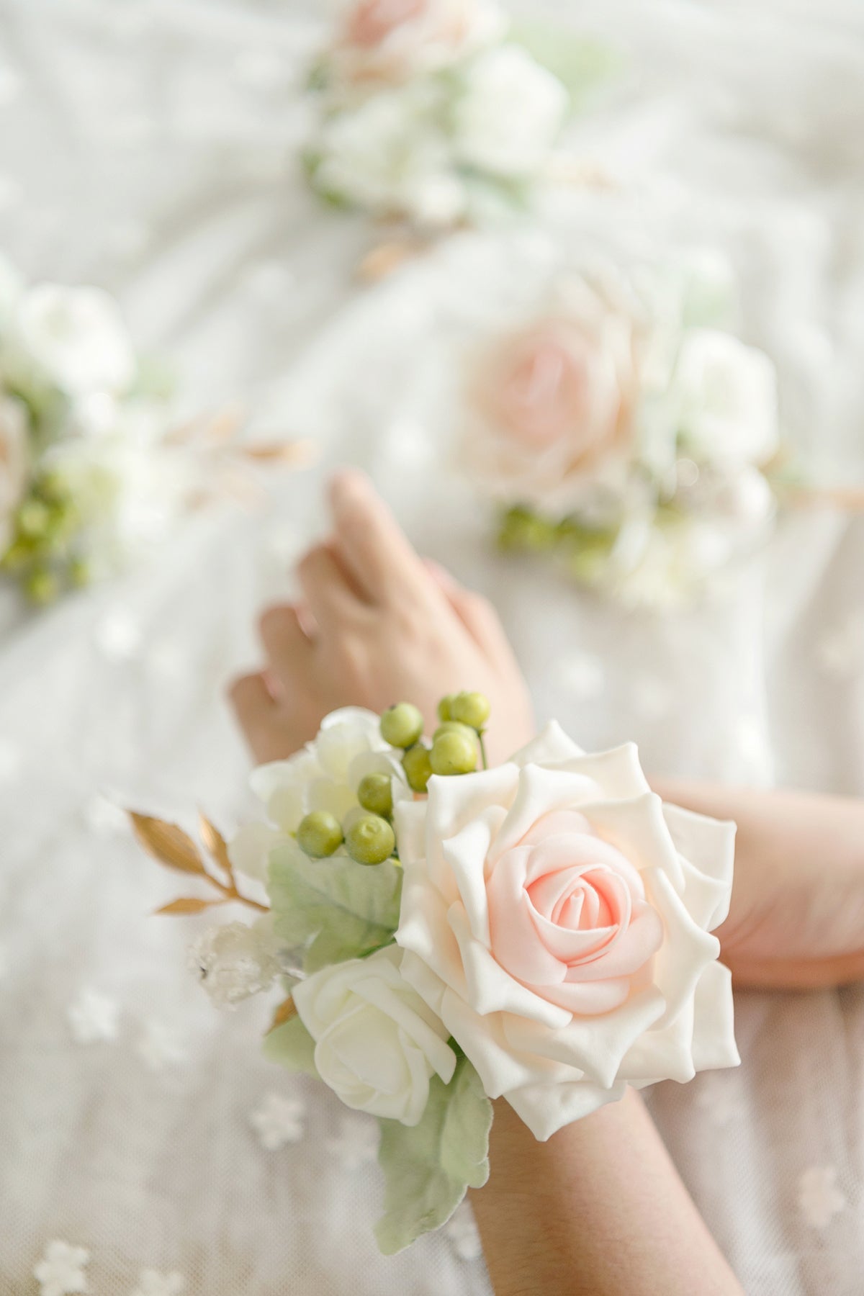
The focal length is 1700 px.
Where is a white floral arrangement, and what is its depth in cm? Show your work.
Location: (464, 937)
Edge pixels: (142, 844), (728, 994)
Span in pixels = sqrt((728 - 142)^2 + (994 - 844)^2) = 605 px
Physical span ≈ 13.2 cm
Depth = focal length * physical span / span in pixels = 1700 * 13.2 / 605 = 37.1 cm
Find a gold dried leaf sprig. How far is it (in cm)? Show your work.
Location: (191, 861)
Edge pixels: (129, 810), (267, 913)
Span in pixels = sqrt((267 - 129)^2 + (913 - 810)^2) = 172 px
Physical span ≈ 4.3 cm
Depth = focal length * physical span / span in pixels = 1700 * 4.3 / 172 = 42.5 cm
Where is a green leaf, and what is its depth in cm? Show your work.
Location: (433, 1159)
Edge pixels: (387, 1255), (474, 1071)
Span in pixels = sqrt((474 - 387)^2 + (1255 - 1071)^2) = 204 px
Physical span ≈ 4.6 cm
Depth = focal length * physical span / span in pixels = 1700 * 4.6 / 204 = 38.3 cm
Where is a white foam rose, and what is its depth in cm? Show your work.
Location: (567, 927)
Edge pixels: (494, 771), (641, 1082)
Span in pixels = sqrt((641 - 494)^2 + (1082 - 771)^2) = 344 px
Physical span ≈ 7.3 cm
Depth = focal length * physical span / span in pixels = 1700 * 7.3 / 344 = 36.1 cm
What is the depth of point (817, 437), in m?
0.654
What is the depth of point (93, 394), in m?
0.618
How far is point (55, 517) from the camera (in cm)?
62.1
